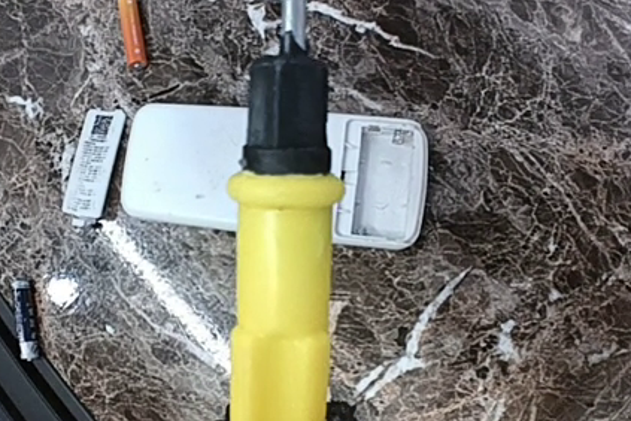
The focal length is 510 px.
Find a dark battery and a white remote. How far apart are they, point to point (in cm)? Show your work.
Dark battery: at (24, 305), depth ≈ 24.0 cm
White remote: at (103, 126), depth ≈ 24.9 cm
Gap in the image plane ≈ 10.2 cm
Depth gap = 24.9 - 24.0 = 0.9 cm
Distance = √(gap in the image plane² + depth gap²) = √(10.2² + 0.9²) = 10.2 cm
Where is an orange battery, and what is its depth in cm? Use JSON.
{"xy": [130, 17], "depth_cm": 24.9}
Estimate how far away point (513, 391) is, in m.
0.193
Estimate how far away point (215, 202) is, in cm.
21.5
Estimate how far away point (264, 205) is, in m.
0.077
